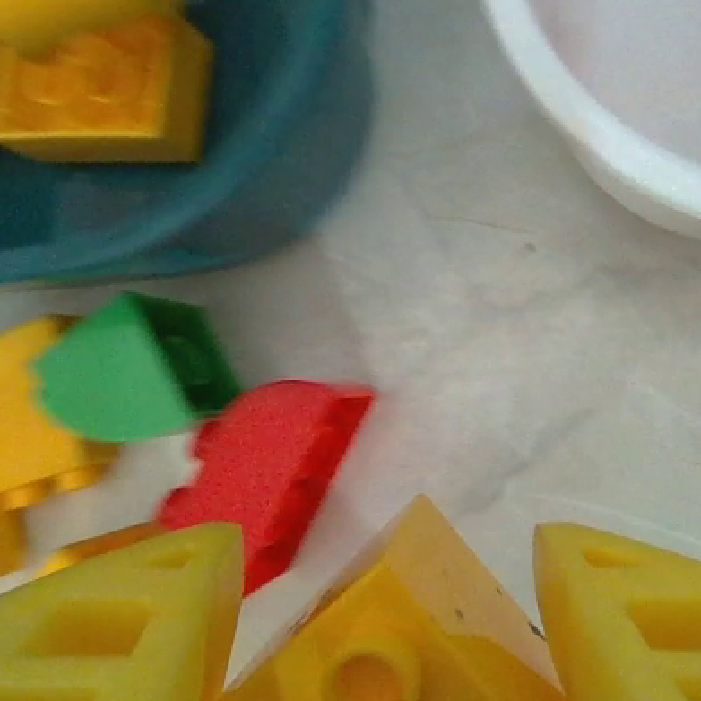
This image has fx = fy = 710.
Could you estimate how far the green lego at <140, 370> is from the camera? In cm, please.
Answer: roughly 14.6 centimeters
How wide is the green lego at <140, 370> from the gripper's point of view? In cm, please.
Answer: roughly 4.1 centimeters
